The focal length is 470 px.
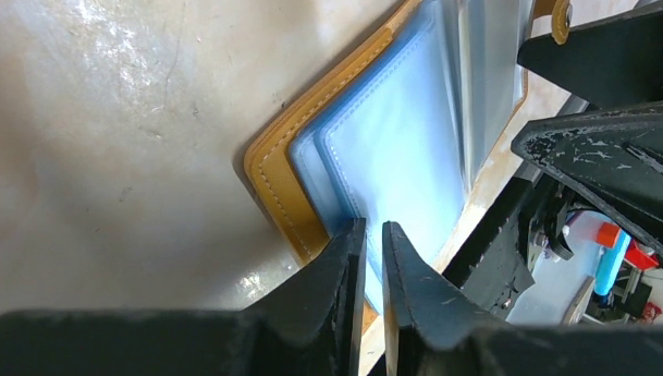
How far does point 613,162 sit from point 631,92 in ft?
0.245

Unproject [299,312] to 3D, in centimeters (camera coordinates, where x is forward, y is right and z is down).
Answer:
(8.3, -0.5, 2.1)

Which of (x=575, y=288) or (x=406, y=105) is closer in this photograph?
(x=406, y=105)

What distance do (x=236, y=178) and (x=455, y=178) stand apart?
0.353 ft

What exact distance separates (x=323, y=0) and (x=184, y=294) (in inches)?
3.12

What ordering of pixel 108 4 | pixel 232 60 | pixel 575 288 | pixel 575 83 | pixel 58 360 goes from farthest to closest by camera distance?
pixel 575 288 → pixel 575 83 → pixel 232 60 → pixel 108 4 → pixel 58 360

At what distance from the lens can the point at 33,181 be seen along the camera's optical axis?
8.2 centimetres

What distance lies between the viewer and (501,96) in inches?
8.14

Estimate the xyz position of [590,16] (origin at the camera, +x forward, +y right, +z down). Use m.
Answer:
(0.299, 0.175, -0.115)

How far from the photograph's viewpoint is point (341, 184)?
0.133 m

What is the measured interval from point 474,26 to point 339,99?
0.226 feet

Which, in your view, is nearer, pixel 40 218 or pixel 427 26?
pixel 40 218

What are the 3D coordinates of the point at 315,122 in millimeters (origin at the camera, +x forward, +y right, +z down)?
(121, -4, -17)

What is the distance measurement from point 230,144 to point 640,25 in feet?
0.586

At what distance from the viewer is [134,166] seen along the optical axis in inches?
3.72

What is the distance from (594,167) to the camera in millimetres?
155

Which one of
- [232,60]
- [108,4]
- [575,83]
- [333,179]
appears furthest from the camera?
[575,83]

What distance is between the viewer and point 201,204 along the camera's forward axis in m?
0.110

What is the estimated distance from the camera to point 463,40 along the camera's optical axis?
0.517 feet

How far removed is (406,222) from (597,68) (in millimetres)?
117

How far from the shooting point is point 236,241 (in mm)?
123

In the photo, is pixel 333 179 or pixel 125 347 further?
pixel 333 179

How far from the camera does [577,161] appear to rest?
0.156 meters
